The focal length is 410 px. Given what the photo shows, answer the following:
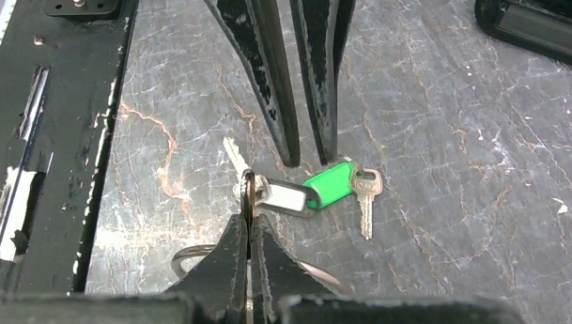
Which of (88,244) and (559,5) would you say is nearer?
(88,244)

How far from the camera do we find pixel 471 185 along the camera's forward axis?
0.992ft

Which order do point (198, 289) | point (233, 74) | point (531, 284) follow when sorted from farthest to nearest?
point (233, 74) → point (531, 284) → point (198, 289)

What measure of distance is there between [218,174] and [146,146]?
63 mm

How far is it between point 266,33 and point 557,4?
348 millimetres

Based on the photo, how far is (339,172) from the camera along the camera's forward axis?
0.296 m

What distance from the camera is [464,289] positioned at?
10.58 inches

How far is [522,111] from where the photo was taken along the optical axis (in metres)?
0.332

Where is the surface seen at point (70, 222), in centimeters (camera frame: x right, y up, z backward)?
(-15.7, -4.4, -28.2)

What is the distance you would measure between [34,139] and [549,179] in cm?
39.2

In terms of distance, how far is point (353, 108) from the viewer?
331 millimetres

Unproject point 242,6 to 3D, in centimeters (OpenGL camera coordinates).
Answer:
(-1.1, 3.8, -10.1)

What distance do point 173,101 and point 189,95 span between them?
0.014 meters

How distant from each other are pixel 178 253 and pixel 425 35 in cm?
27.6

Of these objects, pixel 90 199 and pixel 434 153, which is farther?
pixel 434 153

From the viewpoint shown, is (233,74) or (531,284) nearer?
(531,284)

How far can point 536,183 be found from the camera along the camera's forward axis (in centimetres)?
30.4

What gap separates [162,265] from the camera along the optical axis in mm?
270

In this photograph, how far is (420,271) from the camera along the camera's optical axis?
27.3 cm

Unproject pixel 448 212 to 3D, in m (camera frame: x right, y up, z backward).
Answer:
(0.113, -0.036, -0.292)

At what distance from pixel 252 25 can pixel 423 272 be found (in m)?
0.224

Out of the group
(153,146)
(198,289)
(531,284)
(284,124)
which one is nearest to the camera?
(198,289)

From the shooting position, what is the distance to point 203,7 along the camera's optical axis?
14.91 inches
